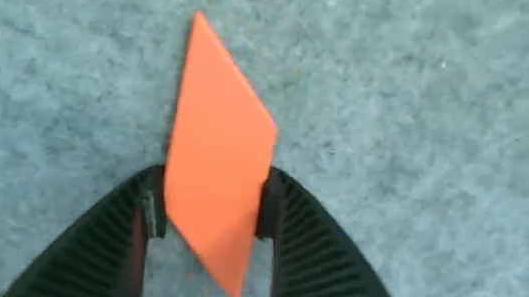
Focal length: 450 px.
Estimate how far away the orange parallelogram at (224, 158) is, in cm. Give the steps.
True size ≈ 2.6 cm
Opposite edges: (169, 148), (269, 167)
Size in the image = √((269 − 169)² + (167 − 148)²) = 102 px
Depth = focal length × true size / size in the image = 450 × 2.6 / 102 = 11.5 cm
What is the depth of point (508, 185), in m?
0.130
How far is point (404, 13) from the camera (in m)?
0.119
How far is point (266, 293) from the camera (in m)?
0.131
